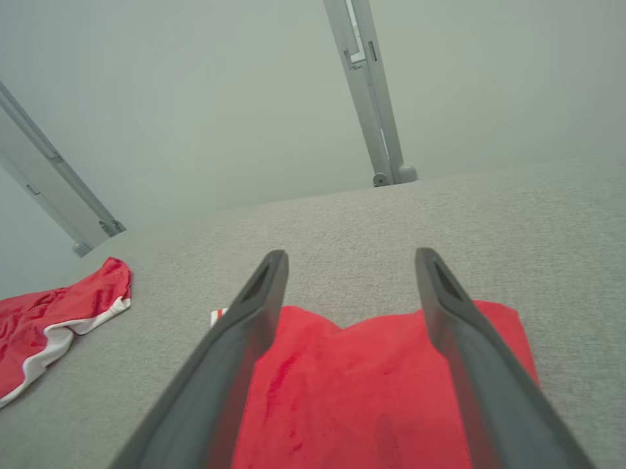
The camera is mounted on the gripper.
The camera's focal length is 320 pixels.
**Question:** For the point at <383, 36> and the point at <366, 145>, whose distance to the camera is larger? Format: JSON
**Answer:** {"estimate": "point at <366, 145>"}

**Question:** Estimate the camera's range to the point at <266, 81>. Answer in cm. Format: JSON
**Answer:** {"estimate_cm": 65.6}

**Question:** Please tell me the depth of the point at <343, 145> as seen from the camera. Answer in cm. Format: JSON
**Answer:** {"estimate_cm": 69.6}

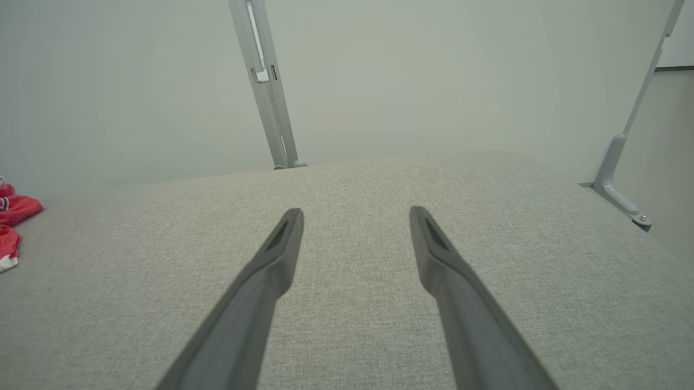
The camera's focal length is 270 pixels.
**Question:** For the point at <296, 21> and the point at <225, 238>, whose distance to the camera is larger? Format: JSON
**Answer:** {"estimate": "point at <296, 21>"}

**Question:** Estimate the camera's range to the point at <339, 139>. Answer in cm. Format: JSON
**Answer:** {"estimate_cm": 73.0}

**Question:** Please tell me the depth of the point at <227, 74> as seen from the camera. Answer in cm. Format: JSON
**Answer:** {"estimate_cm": 63.1}

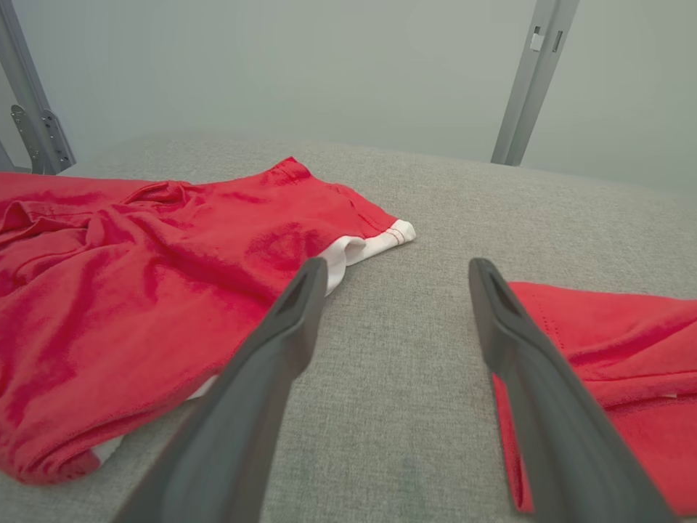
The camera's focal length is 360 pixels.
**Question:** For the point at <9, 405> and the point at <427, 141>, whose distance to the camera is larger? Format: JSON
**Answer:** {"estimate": "point at <427, 141>"}

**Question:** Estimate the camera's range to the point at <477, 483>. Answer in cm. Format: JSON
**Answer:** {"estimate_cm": 15.1}

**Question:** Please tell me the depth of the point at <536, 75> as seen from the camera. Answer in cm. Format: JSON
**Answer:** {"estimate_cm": 60.6}

